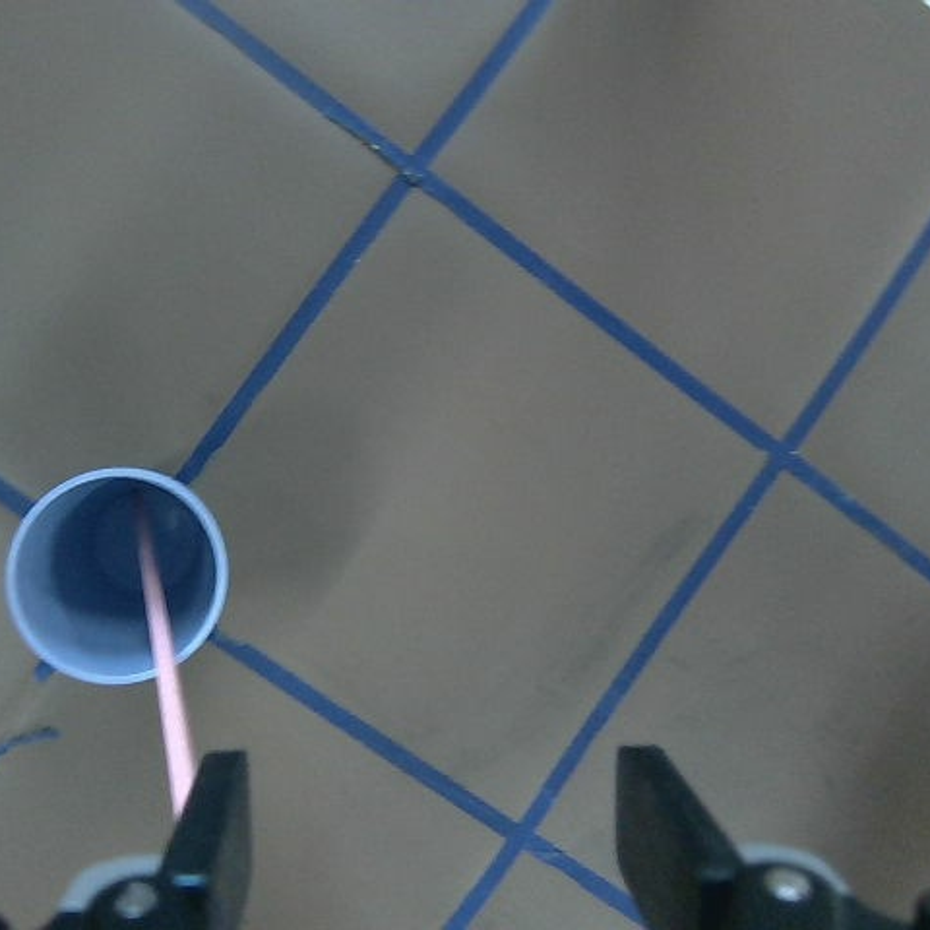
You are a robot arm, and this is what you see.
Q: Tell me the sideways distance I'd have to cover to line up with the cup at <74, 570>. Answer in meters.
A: 0.14 m to the left
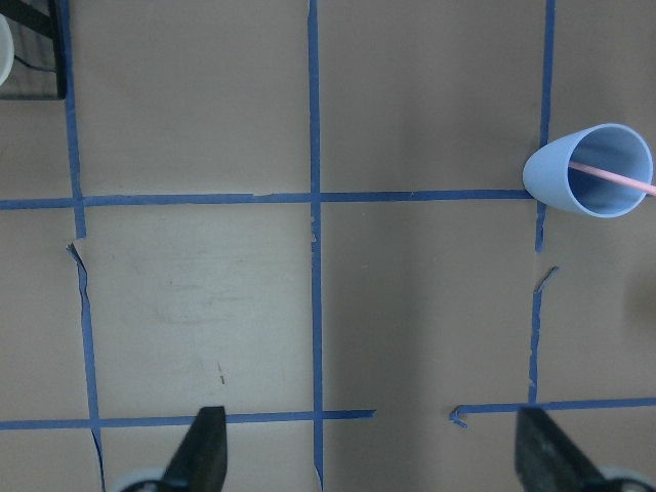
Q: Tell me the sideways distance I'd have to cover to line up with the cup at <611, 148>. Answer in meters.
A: 0.24 m to the right
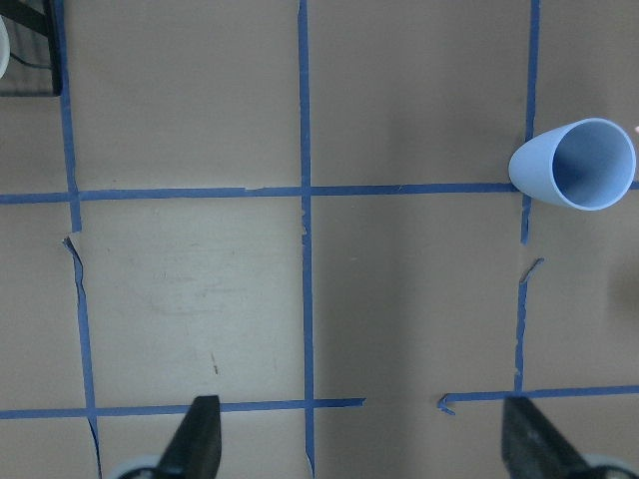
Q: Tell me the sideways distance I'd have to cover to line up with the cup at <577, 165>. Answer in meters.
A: 0.25 m to the right
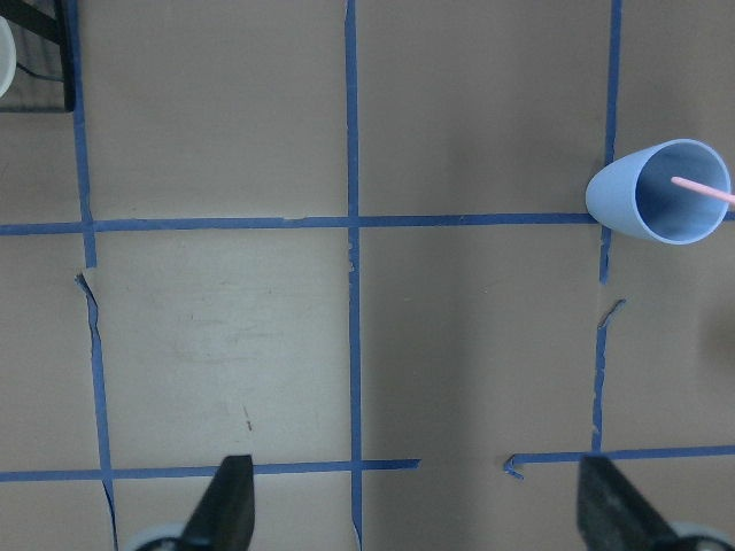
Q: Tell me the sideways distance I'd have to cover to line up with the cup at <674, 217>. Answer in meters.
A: 0.25 m to the right
